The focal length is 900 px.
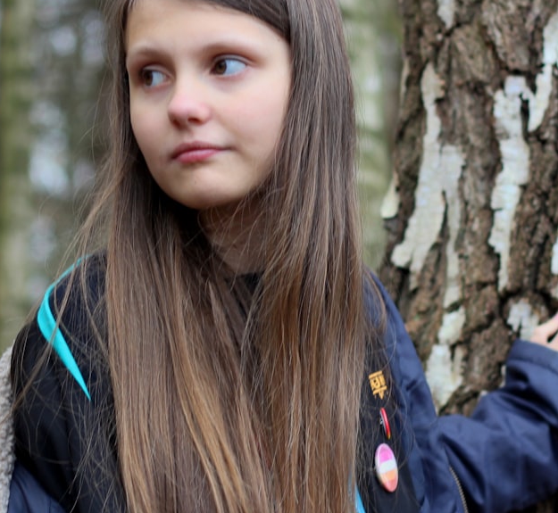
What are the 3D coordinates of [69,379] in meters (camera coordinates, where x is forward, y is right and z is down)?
(1.67, -0.39, 0.23)

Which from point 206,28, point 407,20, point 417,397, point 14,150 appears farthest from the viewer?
point 14,150

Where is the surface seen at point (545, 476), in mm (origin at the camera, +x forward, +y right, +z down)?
(2153, 618, 511)

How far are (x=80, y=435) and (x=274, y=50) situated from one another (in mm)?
832

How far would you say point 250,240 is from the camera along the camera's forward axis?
1.92 m

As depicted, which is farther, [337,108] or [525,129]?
[525,129]

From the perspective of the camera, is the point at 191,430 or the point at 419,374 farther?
the point at 419,374

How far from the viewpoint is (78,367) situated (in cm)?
170

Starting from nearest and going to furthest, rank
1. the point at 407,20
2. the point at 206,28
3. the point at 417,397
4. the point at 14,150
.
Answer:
the point at 206,28 → the point at 417,397 → the point at 407,20 → the point at 14,150

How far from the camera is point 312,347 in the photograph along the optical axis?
6.14 feet

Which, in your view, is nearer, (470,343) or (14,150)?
(470,343)

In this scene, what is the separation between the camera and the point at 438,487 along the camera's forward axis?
81.7 inches

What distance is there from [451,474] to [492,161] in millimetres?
786

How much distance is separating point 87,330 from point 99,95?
0.70 metres

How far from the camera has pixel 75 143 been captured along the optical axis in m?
7.44

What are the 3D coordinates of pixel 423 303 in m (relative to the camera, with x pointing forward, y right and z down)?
(2.43, 0.38, 0.13)

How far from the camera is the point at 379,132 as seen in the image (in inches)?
175

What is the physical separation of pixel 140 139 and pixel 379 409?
0.77 metres

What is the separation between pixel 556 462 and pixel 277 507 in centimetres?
75

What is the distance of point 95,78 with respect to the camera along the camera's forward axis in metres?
7.69

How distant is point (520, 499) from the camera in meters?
2.17

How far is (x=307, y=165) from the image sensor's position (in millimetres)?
1866

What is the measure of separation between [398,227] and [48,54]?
614cm
